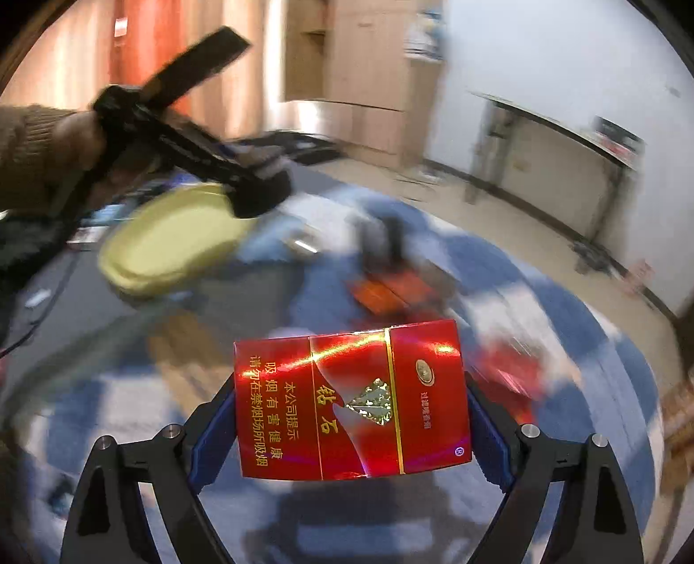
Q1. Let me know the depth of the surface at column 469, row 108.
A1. approximately 158.0 cm

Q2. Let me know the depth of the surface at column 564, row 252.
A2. approximately 134.1 cm

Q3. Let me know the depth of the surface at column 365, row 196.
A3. approximately 48.3 cm

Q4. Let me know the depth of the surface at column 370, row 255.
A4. approximately 30.0 cm

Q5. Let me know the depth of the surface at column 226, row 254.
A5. approximately 35.7 cm

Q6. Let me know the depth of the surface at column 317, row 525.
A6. approximately 14.2 cm

